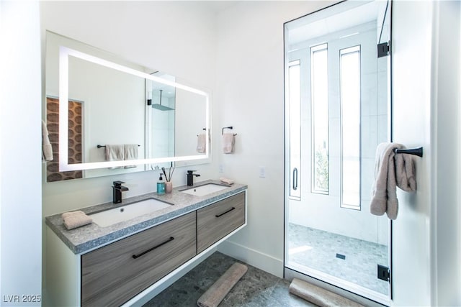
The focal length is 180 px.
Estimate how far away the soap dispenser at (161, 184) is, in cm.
168.4
